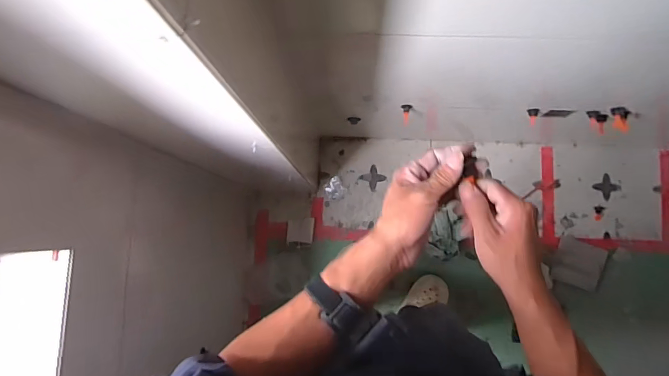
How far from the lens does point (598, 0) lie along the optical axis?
50.65 inches

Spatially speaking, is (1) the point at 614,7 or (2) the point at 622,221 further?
(2) the point at 622,221

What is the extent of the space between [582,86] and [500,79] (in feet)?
0.878

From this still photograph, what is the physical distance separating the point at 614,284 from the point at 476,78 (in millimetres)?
833

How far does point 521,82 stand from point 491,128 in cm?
18.4

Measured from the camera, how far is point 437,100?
4.955 ft

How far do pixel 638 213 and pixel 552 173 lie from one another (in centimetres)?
30.9

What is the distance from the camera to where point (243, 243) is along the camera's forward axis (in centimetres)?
153.5

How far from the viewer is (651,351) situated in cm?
137.9

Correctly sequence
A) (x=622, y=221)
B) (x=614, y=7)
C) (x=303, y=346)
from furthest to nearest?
1. (x=622, y=221)
2. (x=614, y=7)
3. (x=303, y=346)

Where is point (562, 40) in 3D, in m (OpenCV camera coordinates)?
(0.749, -0.485, 1.368)

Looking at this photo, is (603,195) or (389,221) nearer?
(389,221)

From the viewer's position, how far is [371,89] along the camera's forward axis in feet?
4.872

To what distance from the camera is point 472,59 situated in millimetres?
1449

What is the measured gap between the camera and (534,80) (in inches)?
56.42

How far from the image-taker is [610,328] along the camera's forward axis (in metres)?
1.383

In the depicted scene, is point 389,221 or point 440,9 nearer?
point 389,221

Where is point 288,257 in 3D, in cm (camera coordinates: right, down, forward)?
(-16.6, 24.8, 148.9)

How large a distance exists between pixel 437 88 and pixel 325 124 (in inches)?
16.65

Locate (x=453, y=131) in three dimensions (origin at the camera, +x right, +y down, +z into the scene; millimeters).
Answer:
(440, -210, 1537)

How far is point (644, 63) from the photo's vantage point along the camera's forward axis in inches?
52.92

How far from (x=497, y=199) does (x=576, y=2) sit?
1.186 m

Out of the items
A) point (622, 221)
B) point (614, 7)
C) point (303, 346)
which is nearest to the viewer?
point (303, 346)
